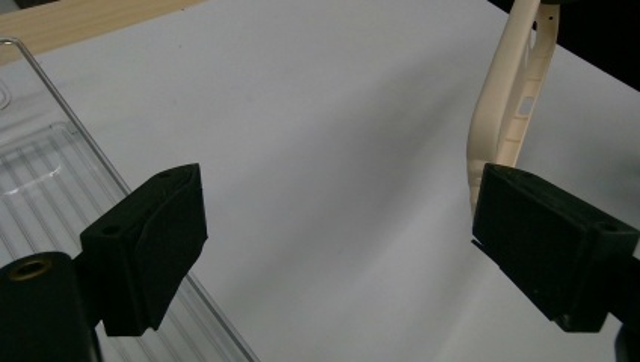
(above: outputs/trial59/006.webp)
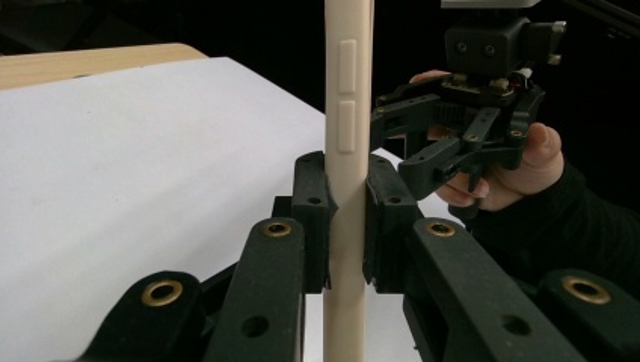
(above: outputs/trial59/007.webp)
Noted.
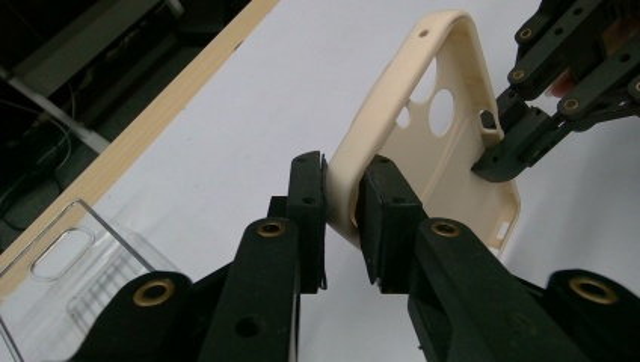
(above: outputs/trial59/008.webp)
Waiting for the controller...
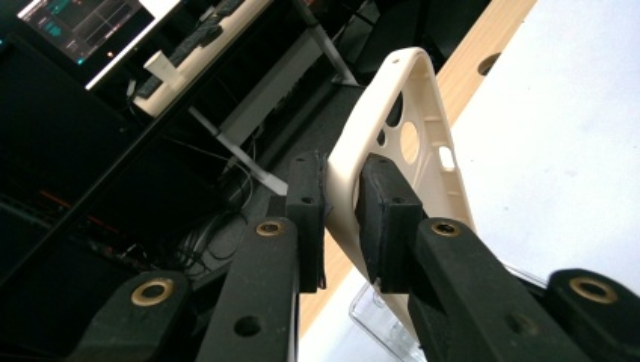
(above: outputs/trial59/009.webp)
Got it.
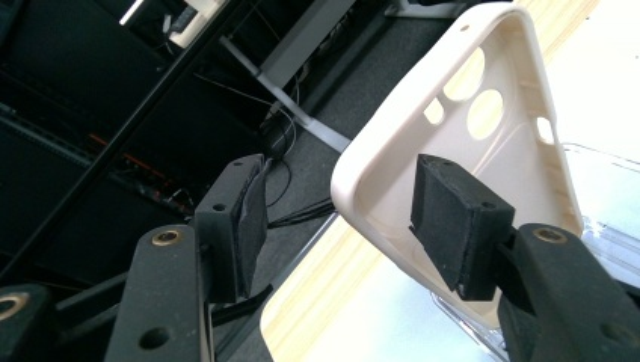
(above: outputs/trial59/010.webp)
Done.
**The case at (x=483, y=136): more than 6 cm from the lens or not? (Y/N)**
Y.

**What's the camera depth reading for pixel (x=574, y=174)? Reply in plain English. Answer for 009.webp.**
Roughly 30.4 cm from the viewpoint.

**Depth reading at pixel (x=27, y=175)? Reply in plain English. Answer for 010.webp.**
Roughly 121.0 cm.

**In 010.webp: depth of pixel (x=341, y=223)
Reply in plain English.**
About 32.5 cm.

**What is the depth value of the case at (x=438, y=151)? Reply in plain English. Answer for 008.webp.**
Maybe 14.4 cm.

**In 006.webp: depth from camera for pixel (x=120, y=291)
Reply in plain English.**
About 6.6 cm from the camera.

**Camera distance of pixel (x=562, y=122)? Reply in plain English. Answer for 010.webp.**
23.4 cm or so.

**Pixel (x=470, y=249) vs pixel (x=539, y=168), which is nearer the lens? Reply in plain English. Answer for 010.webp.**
Pixel (x=470, y=249) is in front.

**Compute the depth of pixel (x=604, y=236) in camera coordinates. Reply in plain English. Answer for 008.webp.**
The camera is 23.2 cm from pixel (x=604, y=236).

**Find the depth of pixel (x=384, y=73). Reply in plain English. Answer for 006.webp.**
35.8 cm.

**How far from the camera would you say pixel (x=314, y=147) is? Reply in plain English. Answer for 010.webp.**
Around 157.5 cm.

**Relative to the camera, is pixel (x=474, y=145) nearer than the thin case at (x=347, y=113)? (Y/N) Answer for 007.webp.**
N.

